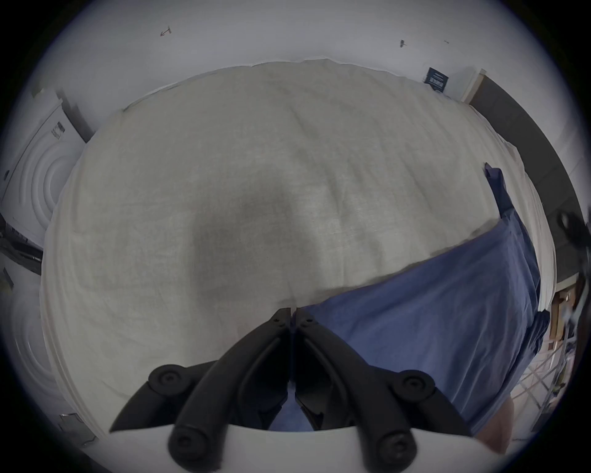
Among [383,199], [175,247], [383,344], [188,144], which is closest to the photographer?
[383,344]

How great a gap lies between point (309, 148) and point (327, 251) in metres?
0.13

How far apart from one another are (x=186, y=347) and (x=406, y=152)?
0.35 meters

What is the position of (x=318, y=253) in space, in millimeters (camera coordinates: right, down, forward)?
(19, 14, 147)

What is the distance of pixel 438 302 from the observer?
0.13 meters

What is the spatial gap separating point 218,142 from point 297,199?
0.471ft

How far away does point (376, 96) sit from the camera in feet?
0.92

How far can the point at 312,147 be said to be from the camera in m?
0.20

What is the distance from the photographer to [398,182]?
180mm

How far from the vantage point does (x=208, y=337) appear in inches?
4.69

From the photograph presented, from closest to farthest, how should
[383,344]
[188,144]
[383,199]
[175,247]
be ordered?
1. [383,344]
2. [175,247]
3. [383,199]
4. [188,144]

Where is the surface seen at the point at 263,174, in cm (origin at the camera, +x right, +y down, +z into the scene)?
(-3.5, -6.7, 17.7)

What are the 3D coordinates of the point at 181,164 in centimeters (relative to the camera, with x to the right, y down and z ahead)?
(-15.1, -9.5, 18.5)

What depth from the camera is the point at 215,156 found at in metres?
0.19

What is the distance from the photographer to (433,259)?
14.4cm

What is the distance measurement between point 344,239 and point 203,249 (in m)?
0.13

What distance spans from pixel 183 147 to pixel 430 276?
0.35 m

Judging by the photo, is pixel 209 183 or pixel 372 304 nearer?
pixel 372 304

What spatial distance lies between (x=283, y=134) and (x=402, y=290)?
8.95 inches

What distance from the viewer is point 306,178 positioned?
17.6 centimetres

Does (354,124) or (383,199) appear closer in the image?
(383,199)

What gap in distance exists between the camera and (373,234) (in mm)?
155

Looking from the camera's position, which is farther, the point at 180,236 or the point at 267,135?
the point at 267,135
